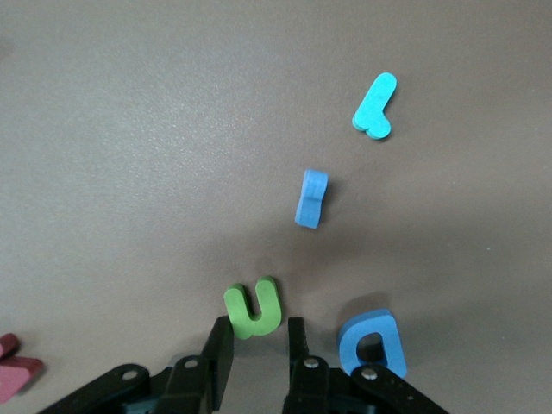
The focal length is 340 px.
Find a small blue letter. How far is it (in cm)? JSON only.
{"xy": [311, 198], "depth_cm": 13.3}
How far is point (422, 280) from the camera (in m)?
0.155
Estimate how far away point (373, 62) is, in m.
0.148
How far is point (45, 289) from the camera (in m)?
0.158
